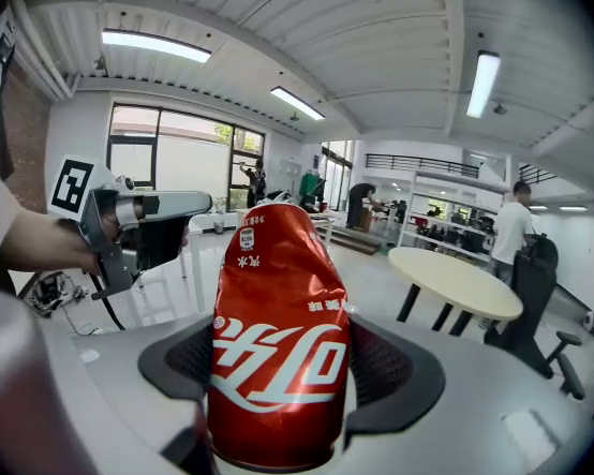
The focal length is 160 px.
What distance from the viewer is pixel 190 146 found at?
263.7cm

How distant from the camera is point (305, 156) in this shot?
15.684ft

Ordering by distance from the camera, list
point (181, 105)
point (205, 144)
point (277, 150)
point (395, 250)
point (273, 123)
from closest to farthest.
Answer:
point (395, 250), point (181, 105), point (205, 144), point (273, 123), point (277, 150)

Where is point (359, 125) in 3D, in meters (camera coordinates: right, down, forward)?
(1.441, -2.504, 3.097)

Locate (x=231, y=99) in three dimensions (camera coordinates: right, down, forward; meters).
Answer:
(-1.275, -2.752, 2.446)

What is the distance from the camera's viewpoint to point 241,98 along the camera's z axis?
2.442 m

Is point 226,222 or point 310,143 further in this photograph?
point 310,143

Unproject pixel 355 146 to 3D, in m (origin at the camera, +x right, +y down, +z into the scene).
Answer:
(2.518, -3.861, 6.145)

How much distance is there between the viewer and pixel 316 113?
234.2 centimetres

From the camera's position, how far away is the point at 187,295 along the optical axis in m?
1.315

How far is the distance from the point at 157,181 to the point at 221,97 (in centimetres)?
207.5

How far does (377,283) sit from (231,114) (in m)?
4.173

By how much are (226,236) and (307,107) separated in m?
2.842

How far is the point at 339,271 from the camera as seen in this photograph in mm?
2336

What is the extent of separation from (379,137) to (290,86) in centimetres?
224.2

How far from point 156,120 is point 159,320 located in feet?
11.051

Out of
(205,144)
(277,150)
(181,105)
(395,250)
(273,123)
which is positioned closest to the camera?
(395,250)

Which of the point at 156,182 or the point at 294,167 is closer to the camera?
the point at 156,182

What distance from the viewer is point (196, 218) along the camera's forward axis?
9.663 ft

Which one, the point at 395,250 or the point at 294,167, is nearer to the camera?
the point at 395,250

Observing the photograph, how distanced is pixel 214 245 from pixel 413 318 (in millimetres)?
3051

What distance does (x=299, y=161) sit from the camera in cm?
467.4

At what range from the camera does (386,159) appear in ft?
20.265
